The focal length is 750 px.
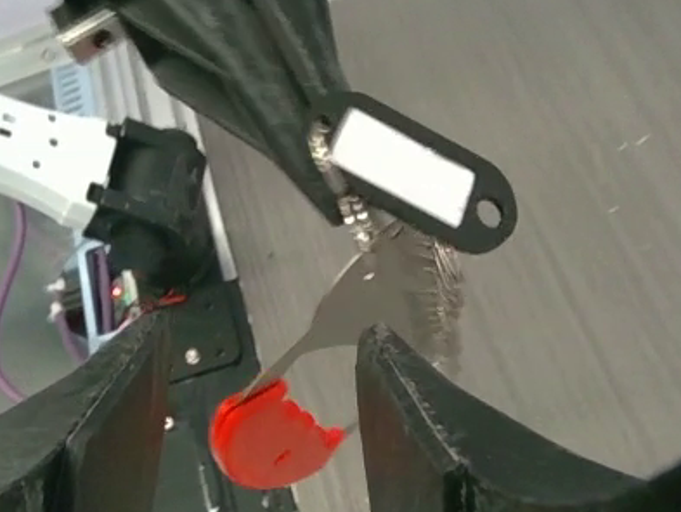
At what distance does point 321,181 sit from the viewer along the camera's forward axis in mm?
159

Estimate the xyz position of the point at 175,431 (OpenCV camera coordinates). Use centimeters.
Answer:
(-12.0, 12.7, 53.9)

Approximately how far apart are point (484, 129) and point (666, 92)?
0.471 ft

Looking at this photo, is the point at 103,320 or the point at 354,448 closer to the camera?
the point at 354,448

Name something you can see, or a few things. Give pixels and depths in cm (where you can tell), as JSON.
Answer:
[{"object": "keyring", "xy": [337, 313]}, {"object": "black-tagged key", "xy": [415, 181], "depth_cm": 15.4}]

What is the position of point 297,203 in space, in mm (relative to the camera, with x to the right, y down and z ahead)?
(-36, -42, 612)

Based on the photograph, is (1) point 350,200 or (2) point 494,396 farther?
(2) point 494,396

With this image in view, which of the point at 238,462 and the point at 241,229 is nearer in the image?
the point at 238,462

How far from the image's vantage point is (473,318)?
1.811ft

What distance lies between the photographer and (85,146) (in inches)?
18.22

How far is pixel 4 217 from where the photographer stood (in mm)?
643

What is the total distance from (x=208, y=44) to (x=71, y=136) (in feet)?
1.119

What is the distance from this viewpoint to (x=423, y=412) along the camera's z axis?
98 mm

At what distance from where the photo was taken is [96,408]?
95 mm

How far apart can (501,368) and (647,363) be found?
95 millimetres

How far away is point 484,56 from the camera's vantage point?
652 mm

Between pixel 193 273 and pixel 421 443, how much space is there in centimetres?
50.1

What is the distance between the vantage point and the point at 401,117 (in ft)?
0.512
